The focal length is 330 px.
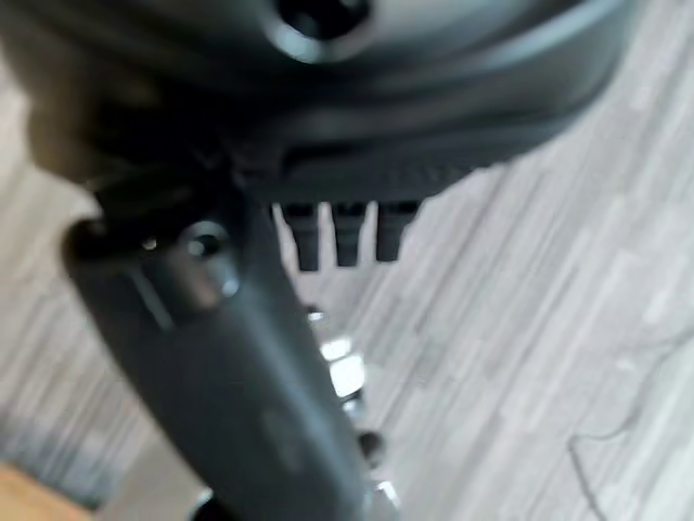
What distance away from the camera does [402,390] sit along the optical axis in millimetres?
698

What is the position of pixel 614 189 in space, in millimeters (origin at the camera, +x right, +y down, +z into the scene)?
(596, -181, 725)

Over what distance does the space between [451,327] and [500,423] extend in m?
0.244

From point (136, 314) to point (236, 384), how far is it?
3.0cm

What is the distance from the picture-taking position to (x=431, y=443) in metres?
0.713

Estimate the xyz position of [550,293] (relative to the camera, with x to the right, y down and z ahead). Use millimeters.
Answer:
(446, 49, 713)

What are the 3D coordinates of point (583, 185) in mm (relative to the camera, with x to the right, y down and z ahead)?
(523, -189, 718)

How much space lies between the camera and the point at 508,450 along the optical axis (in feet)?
2.375

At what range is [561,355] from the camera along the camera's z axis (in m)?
0.720

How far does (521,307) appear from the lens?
70.8 cm

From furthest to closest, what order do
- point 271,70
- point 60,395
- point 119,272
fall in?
point 60,395
point 119,272
point 271,70

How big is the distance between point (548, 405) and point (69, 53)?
899 mm

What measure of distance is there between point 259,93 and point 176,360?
65 millimetres

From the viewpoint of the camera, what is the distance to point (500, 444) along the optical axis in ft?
2.367

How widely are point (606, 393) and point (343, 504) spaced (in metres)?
0.897

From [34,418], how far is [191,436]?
0.832m

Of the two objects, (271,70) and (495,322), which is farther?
(495,322)

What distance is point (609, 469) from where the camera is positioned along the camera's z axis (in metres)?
0.751

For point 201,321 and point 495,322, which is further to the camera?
point 495,322

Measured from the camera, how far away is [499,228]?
2.309ft

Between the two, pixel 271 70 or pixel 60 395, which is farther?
pixel 60 395

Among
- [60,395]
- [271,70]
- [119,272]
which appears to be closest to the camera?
[271,70]

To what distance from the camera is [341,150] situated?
63 mm
